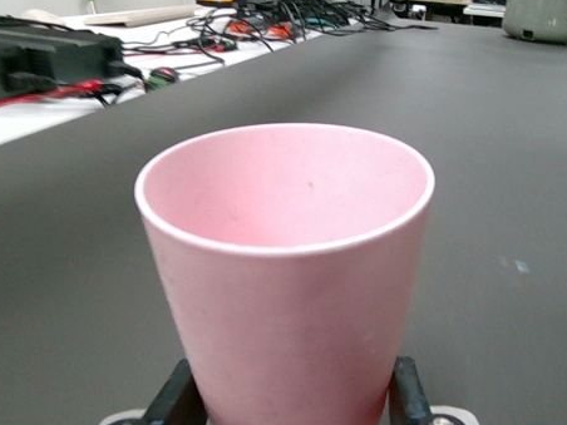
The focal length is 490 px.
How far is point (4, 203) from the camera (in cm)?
32.4
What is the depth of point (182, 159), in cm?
13.4
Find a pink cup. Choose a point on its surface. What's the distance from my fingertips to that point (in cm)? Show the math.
Where the fingertips would meet: pixel (298, 403), depth: about 16.4 cm
Pink cup: pixel (287, 227), depth: about 16.0 cm
Ahead = object depth - fingertip depth = 16.0 - 16.4 = -0.4 cm
Right of the fingertips: about -0.3 cm
Down from the fingertips: about -6.0 cm
Total distance = sqrt(ahead^2 + right^2 + down^2) = sqrt((-0.4)^2 + (-0.3)^2 + (-6.0)^2) = 6.0 cm
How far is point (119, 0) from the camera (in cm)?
259.1
